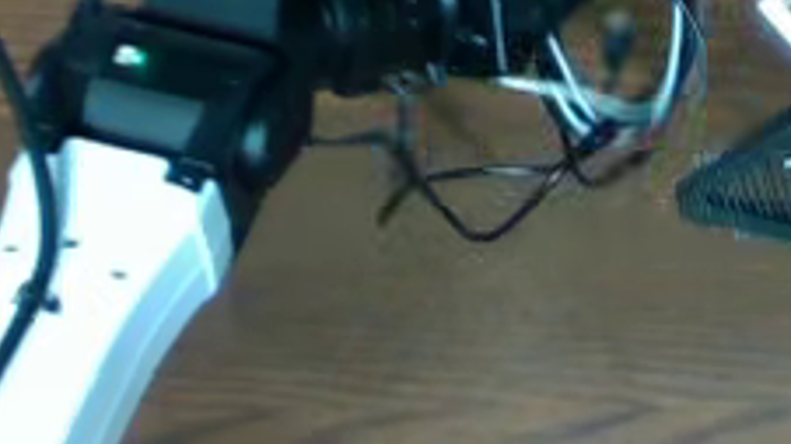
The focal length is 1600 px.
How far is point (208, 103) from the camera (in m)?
0.52
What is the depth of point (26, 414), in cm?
45.6
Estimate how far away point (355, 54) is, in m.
0.61
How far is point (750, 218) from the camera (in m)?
0.74
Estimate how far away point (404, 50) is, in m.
0.63
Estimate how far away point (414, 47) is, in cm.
63.1
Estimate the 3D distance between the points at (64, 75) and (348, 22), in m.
0.12
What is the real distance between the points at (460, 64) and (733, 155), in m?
0.15
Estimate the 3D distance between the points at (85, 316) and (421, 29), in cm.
20.6
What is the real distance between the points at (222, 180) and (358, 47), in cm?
11.4
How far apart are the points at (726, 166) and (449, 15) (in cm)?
16.6
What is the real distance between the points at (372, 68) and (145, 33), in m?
0.11
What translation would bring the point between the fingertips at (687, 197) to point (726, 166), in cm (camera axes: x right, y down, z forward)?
1.6, -1.4, -2.0
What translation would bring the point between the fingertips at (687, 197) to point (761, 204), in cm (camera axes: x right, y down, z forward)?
3.4, 0.3, -0.8
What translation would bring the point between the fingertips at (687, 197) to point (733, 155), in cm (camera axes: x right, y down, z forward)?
1.9, -1.9, -2.3
